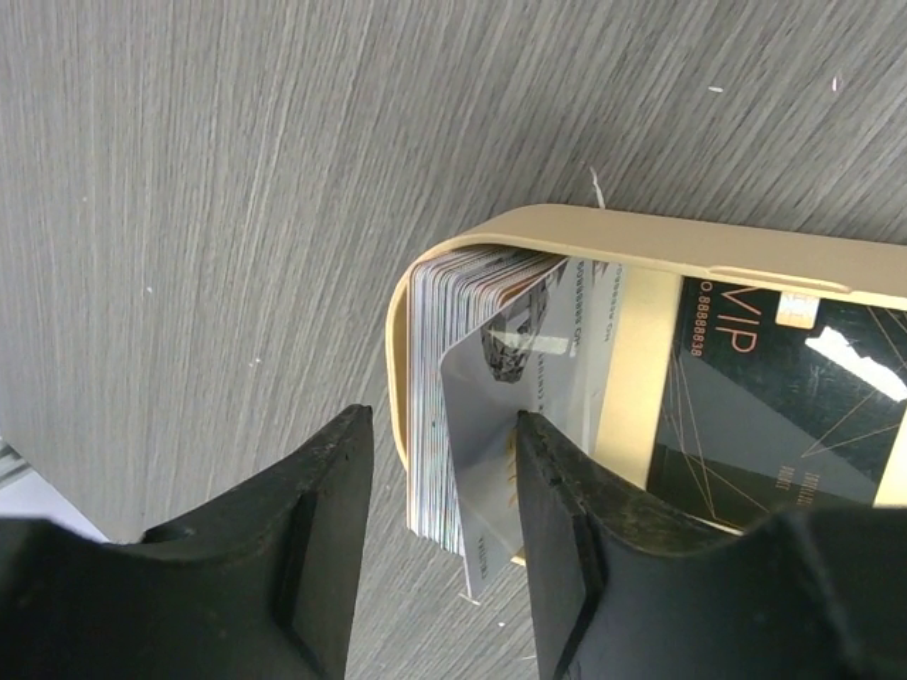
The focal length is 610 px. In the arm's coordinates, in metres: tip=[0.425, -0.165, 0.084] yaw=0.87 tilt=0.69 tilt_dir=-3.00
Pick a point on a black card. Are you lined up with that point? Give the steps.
Black card: pixel (791, 381)
Spot straight below the gripper: (441, 417)
Error right in the image ~ 0.072 m
Error up in the image ~ 0.003 m
Image right, in the arm's axes = (cos(yaw), sin(yaw)) = (cos(0.87), sin(0.87)) = (0.645, 0.764)
Image up, in the arm's axes = (-sin(yaw), cos(yaw)) = (-0.764, 0.645)
Move = error right * image right + error up * image up = 0.072 * (0.645, 0.764) + 0.003 * (-0.764, 0.645) = (0.044, 0.057) m
New position = tip + move = (0.425, -0.165) + (0.044, 0.057) = (0.469, -0.108) m
Length of the move = sqrt(0.044**2 + 0.057**2) = 0.072 m
Lined up (within 0.02 m)? 0.072 >= 0.02, so no
